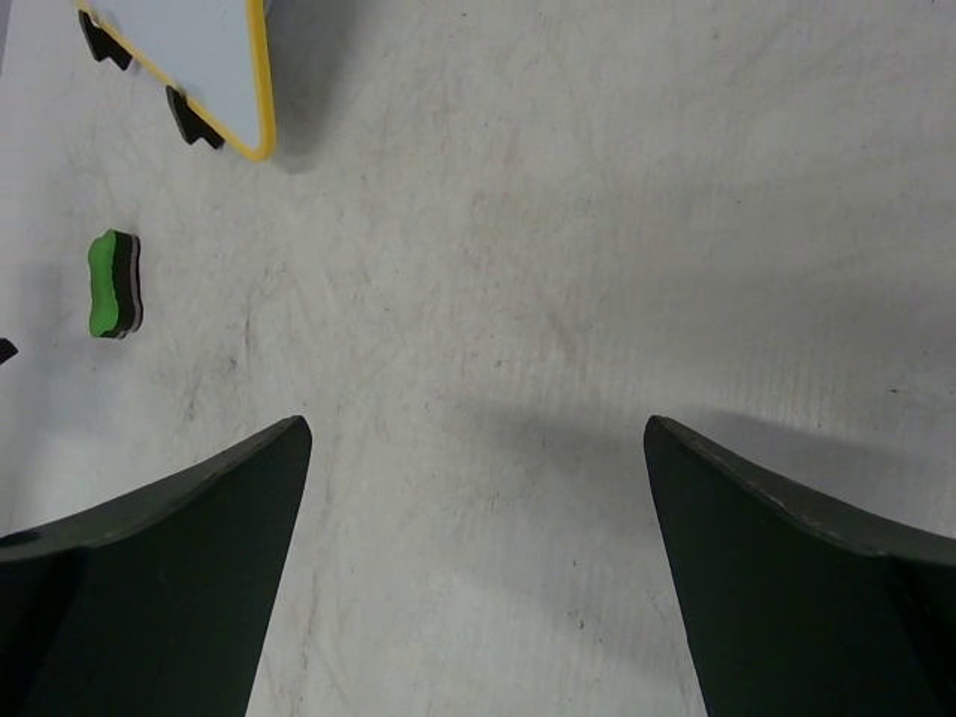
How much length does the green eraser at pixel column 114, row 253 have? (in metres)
0.074

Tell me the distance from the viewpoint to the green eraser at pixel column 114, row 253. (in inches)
15.6

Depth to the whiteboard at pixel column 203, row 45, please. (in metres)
0.290

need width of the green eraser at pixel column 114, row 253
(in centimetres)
3.3

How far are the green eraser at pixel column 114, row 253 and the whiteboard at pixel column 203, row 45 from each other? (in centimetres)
17.5

